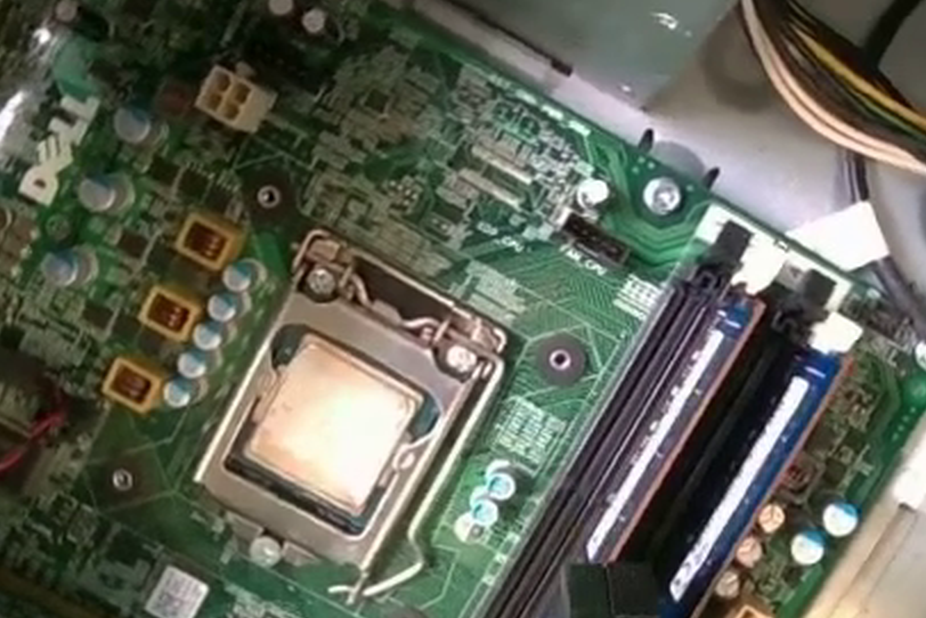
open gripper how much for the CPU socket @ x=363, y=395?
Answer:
about 51mm
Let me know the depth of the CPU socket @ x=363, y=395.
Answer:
about 203mm
